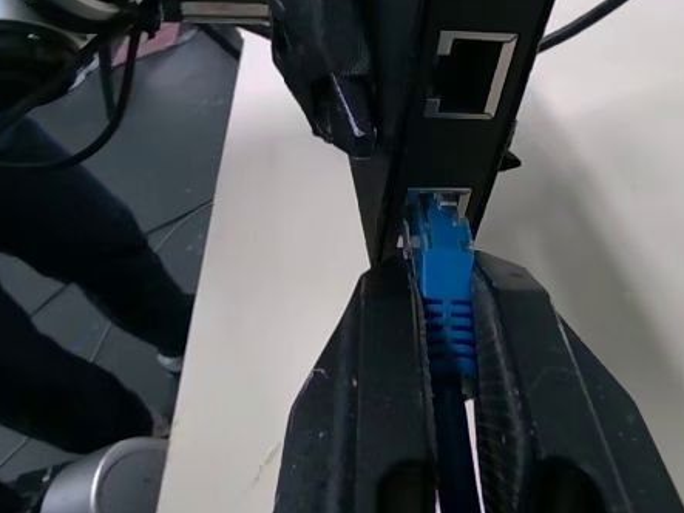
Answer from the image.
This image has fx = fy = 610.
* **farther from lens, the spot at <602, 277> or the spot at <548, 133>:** the spot at <548, 133>
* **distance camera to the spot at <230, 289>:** 288 millimetres
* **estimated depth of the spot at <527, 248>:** 237 millimetres
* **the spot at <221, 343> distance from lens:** 269 millimetres
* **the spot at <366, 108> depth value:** 99 millimetres
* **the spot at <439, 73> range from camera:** 90 millimetres
